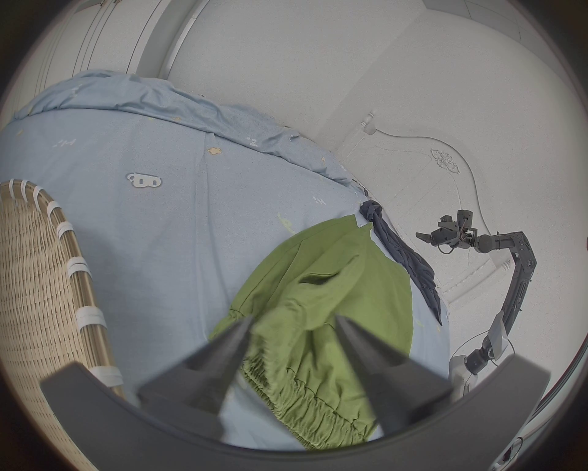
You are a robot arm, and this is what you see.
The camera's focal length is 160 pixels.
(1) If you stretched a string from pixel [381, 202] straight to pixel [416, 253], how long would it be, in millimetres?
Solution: Looks like 526 mm.
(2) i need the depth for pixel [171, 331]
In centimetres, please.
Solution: 9.5 cm.
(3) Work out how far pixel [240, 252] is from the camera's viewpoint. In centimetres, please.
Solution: Depth: 18.9 cm.
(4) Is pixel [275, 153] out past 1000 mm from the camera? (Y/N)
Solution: N
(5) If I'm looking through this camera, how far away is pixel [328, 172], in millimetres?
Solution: Looks like 721 mm.
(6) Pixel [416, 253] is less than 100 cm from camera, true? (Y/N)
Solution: Y
